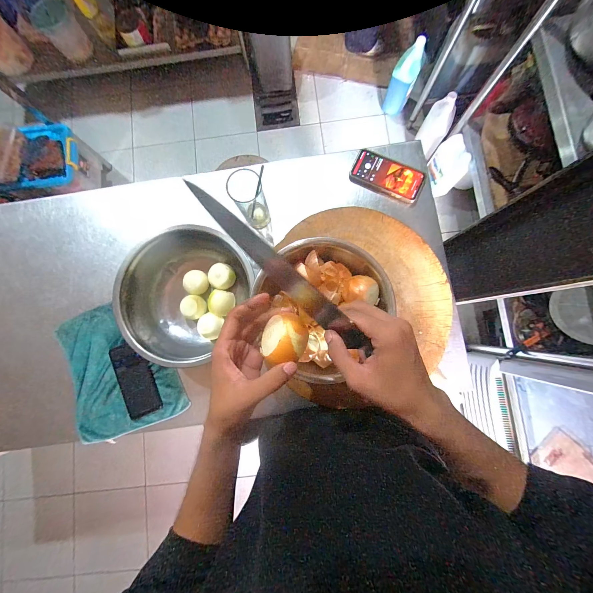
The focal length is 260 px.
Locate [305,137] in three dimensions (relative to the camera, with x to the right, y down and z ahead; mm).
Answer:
(53, -950, 1531)

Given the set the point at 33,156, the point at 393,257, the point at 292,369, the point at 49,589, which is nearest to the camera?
the point at 292,369

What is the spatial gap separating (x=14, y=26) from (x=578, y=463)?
3.857 metres

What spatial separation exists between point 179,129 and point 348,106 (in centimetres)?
105.2

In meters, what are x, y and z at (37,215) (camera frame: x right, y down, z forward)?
(-0.659, -0.206, 0.652)

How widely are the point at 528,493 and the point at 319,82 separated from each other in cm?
191.7

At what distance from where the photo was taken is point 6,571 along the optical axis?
4.507ft

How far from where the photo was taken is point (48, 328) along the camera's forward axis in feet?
2.023

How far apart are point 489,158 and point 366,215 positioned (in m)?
0.924

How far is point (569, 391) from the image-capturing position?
3.017 feet

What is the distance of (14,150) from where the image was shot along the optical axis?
1.179m

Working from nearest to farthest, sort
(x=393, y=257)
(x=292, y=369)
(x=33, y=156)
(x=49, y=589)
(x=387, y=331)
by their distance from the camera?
1. (x=387, y=331)
2. (x=292, y=369)
3. (x=393, y=257)
4. (x=33, y=156)
5. (x=49, y=589)

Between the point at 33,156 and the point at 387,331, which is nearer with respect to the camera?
the point at 387,331

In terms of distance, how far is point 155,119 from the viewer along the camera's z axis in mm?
1601

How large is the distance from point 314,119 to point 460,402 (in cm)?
176.3

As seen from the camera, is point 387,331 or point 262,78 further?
point 262,78

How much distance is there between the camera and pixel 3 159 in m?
1.183

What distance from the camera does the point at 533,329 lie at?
3.435ft

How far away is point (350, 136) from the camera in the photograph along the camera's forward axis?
147.6 centimetres

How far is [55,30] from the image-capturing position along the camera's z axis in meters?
1.393

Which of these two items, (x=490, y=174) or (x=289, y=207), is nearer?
(x=289, y=207)

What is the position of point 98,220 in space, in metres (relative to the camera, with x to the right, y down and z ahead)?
(-0.498, -0.191, 0.645)

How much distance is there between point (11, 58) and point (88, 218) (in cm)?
169.3
